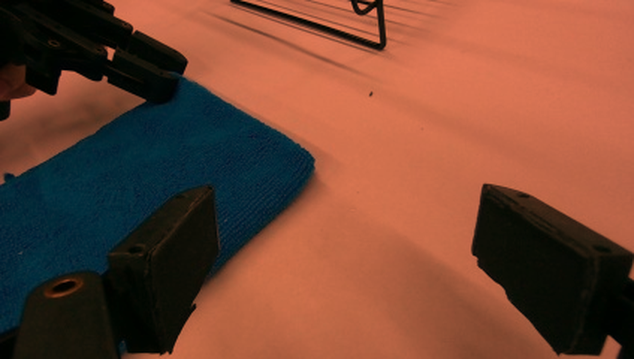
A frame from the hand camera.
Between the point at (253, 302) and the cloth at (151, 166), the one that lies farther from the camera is the cloth at (151, 166).
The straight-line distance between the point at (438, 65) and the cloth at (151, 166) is 7.4 inches.
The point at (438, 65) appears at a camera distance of 8.0 inches.
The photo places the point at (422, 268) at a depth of 5.3 inches.
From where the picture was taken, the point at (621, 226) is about 5.0 inches away.
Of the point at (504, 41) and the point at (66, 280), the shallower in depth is the point at (66, 280).
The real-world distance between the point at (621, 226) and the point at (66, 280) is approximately 7.1 inches.
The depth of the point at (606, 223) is 5.0 inches.
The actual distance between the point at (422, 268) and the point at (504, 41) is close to 6.3 inches.
